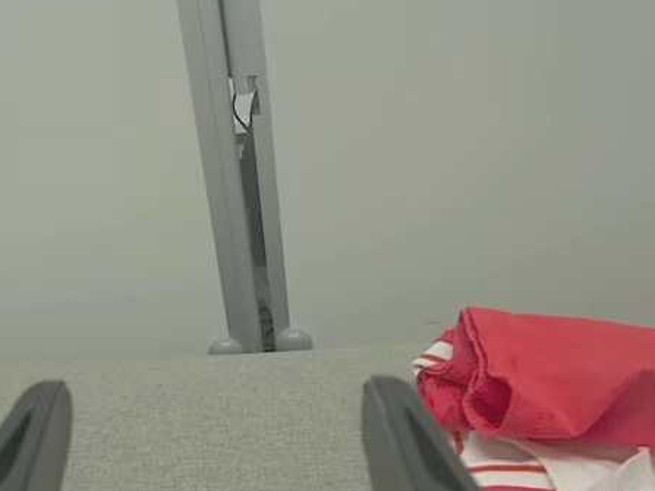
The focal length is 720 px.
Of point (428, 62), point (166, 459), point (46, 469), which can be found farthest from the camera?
point (428, 62)

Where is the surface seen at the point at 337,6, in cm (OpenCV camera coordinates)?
(0.5, -20.4, 66.5)

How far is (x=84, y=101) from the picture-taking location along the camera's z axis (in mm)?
673

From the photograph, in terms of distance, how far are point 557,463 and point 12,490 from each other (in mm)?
240

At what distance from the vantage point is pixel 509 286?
0.754 meters

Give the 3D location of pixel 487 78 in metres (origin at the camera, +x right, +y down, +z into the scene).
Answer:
(0.135, -0.144, 0.687)

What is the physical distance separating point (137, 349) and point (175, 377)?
0.347 m

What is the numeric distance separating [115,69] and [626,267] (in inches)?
20.43

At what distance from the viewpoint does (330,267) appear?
746 millimetres

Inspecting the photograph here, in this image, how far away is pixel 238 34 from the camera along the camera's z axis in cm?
67.1

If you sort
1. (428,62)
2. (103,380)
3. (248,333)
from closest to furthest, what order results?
1. (103,380)
2. (428,62)
3. (248,333)

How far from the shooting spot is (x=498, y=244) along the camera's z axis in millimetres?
739

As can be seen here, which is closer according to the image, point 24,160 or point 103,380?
point 103,380

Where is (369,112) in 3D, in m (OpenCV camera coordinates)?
(0.035, -0.119, 0.694)

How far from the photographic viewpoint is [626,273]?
29.58 inches

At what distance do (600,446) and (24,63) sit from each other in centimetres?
59.1

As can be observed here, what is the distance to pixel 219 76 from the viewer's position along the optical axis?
679mm

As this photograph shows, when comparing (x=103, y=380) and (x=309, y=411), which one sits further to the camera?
(x=103, y=380)

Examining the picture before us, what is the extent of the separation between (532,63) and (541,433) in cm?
47.5

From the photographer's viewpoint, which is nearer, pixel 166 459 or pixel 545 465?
pixel 545 465

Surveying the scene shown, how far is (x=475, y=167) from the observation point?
0.713 metres

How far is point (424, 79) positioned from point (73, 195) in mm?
346

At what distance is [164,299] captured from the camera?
739mm
